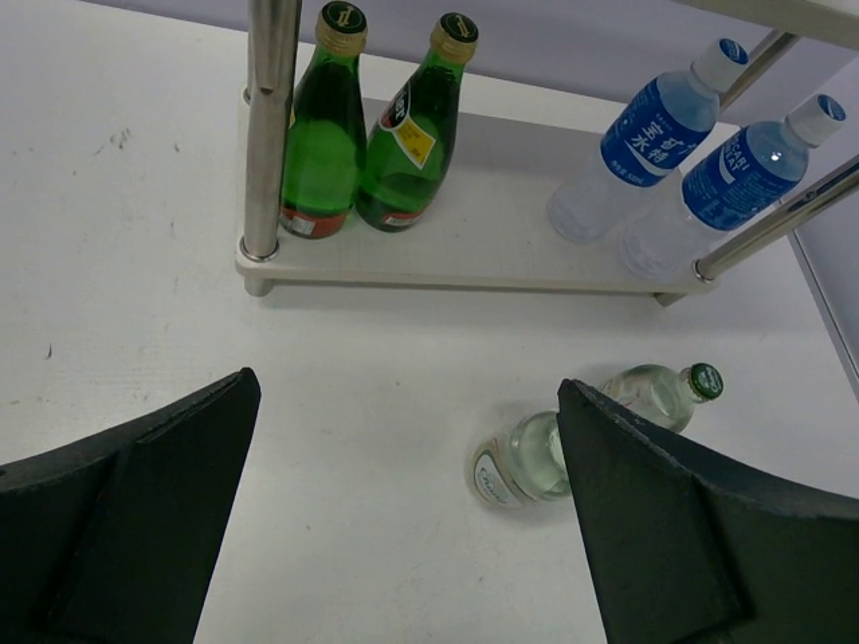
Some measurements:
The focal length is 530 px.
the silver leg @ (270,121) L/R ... Left
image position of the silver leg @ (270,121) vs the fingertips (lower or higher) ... Higher
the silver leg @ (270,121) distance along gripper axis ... 0.191 meters
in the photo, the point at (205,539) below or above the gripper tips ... Below
